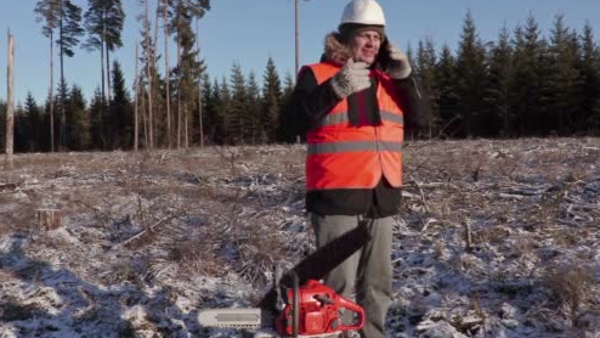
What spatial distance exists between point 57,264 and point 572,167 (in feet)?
24.2

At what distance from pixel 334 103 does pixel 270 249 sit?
8.73 ft

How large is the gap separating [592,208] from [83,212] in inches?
264

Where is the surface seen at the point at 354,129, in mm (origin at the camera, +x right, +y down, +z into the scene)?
(294, -214, 2765)

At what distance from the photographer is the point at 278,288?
238cm

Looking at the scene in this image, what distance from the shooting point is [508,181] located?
708 cm

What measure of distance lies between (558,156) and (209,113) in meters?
40.3

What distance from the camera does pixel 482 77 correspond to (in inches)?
1400

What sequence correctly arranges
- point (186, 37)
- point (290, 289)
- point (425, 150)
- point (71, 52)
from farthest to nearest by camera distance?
point (71, 52) → point (186, 37) → point (425, 150) → point (290, 289)

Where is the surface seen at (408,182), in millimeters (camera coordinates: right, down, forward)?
(1411, 182, 6590)

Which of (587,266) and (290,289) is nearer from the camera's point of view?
(290,289)

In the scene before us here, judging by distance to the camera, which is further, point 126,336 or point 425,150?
point 425,150

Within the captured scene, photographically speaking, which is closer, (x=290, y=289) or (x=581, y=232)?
(x=290, y=289)

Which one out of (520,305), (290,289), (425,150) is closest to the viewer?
(290,289)

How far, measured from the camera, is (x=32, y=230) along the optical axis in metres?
6.56

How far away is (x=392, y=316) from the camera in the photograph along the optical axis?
12.4ft

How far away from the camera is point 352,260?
285 centimetres

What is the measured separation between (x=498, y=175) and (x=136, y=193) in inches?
229

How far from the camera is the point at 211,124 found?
45.7m

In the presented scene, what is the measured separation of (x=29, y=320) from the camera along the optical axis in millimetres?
4114

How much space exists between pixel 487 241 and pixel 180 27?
98.2ft

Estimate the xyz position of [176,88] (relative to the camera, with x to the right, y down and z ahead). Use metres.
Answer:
(-8.63, -5.65, 35.84)

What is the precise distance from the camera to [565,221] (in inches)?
200
